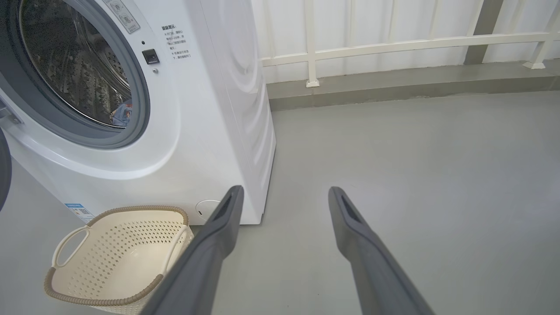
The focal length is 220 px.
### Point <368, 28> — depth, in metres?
It's roughly 0.986 metres from the lens.

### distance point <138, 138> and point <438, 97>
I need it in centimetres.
I'd say 115.8 centimetres.

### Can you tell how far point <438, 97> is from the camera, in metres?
It's 0.945 metres away.

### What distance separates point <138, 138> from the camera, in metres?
Somewhere near 0.454 metres.

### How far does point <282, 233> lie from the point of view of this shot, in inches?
21.9 inches or so.

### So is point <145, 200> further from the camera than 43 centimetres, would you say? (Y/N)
Y

